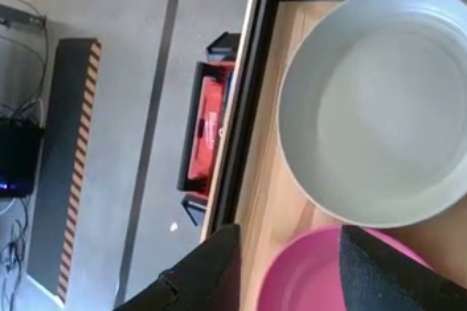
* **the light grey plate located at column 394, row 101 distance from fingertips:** 285mm.
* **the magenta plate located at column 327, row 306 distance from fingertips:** 307mm.
